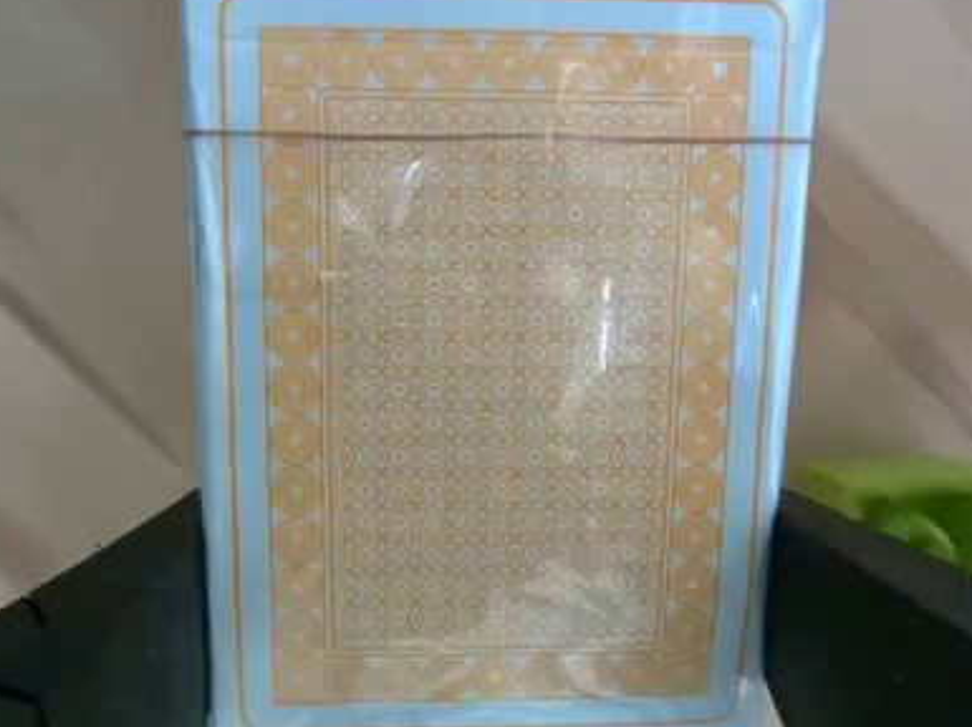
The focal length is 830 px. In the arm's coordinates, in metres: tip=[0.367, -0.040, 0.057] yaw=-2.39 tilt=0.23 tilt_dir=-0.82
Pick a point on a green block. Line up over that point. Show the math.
Green block: pixel (925, 498)
Where the gripper would land: (498, 529)
Gap right in the picture ≈ 0.089 m
Gap up in the picture ≈ -0.010 m (measured parallel to the ground, though from here the point appears above the landing spot)
Picture right, in the arm's axes = (cos(yaw), sin(yaw)) = (cos(-2.39), sin(-2.39)) = (-0.731, -0.683)
Picture up, in the arm's axes = (-sin(yaw), cos(yaw)) = (0.683, -0.731)
Move = gap right × picture right + gap up × picture up = 0.089 × (-0.731, -0.683) + (-0.010) × (0.683, -0.731) = (-0.072, -0.053) m
Target = tip + move = (0.367, -0.040) + (-0.072, -0.053) = (0.295, -0.093) m
Distance to move = √((-0.072)² + (-0.053)²) = 0.089 m
Lined up before moving (within 0.02 m)? 0.089 ≥ 0.02, so no
